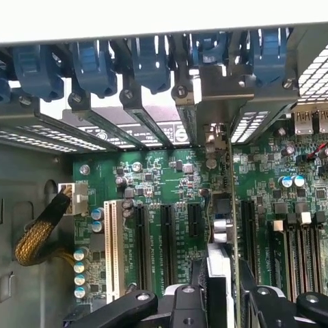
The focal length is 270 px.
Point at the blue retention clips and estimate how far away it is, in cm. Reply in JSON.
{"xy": [148, 64], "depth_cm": 9.0}
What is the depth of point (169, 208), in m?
0.21
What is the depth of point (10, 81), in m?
0.10
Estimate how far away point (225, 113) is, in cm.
11.9
